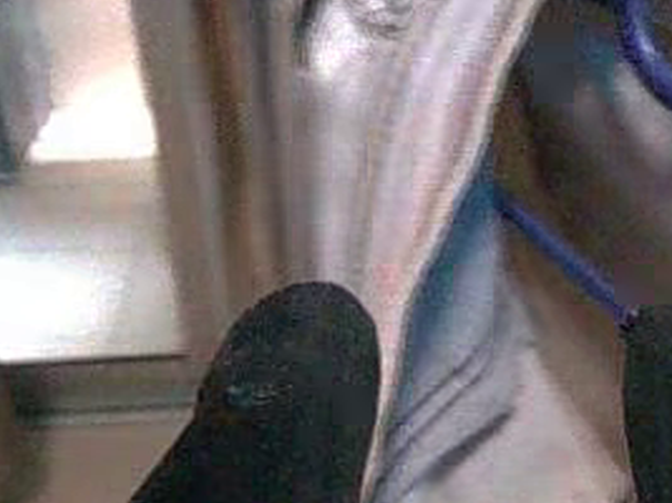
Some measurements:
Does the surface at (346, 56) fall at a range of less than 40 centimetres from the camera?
yep

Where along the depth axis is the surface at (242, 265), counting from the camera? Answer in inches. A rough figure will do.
9 inches

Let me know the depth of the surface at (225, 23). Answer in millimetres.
186 millimetres

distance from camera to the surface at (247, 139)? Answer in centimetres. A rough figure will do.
20 centimetres

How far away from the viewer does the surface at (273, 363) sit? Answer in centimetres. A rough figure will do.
8 centimetres

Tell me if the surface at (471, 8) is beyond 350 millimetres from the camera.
nope

